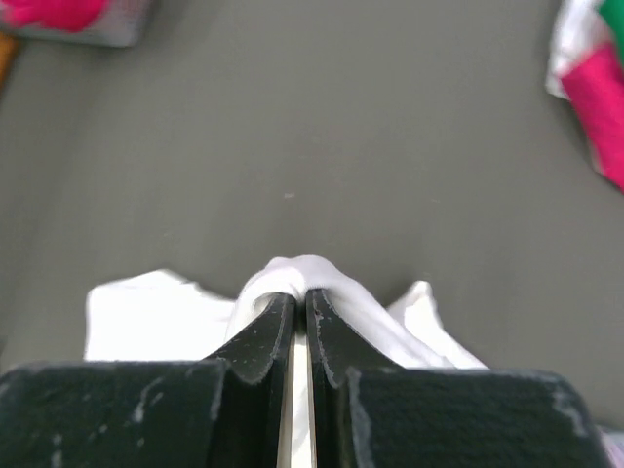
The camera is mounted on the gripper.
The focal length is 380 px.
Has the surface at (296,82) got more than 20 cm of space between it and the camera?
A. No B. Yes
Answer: B
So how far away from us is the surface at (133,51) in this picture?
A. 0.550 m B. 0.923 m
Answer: A
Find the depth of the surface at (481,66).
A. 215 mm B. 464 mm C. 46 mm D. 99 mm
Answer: B
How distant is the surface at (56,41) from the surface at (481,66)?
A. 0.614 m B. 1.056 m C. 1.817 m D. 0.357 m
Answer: A
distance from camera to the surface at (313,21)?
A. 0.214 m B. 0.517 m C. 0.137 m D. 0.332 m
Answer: B
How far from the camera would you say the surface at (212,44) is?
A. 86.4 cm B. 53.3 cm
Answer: B
